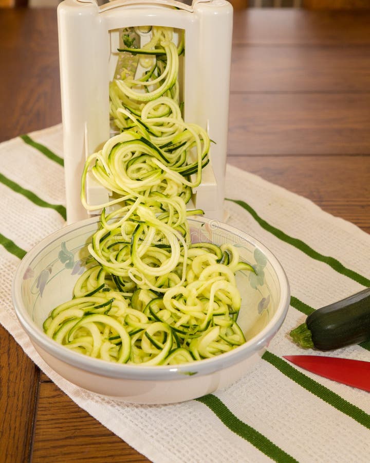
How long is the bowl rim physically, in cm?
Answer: 20.1 cm
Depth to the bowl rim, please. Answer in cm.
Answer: 72.3 cm
